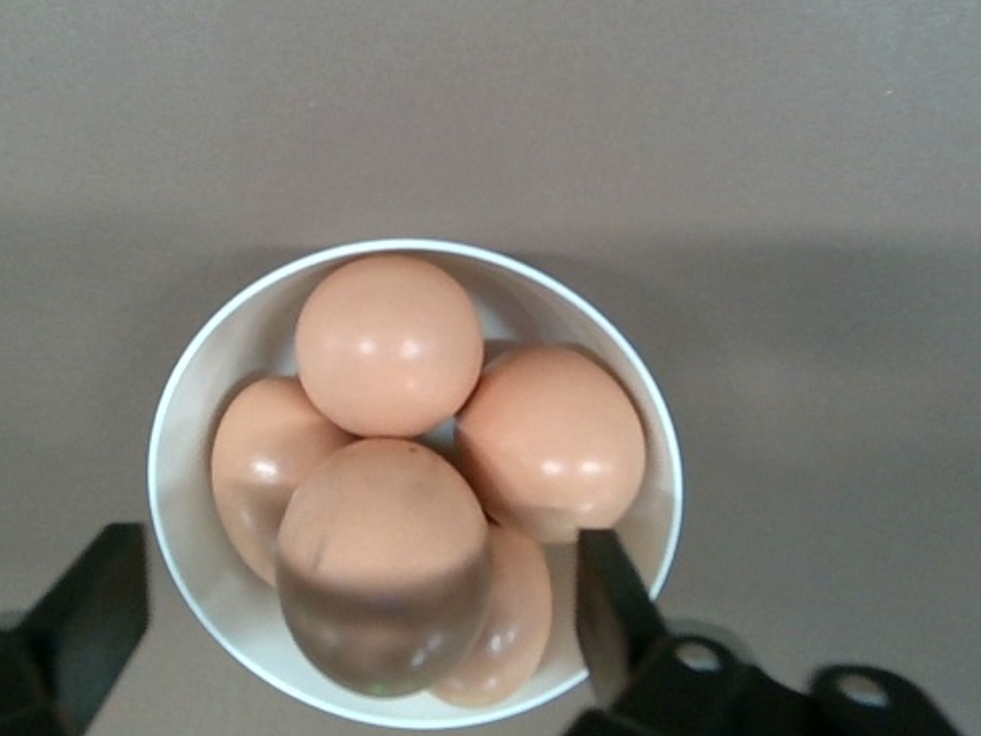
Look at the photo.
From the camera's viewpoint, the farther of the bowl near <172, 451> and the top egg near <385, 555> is the bowl.
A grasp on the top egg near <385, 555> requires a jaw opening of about 0.04 meters.
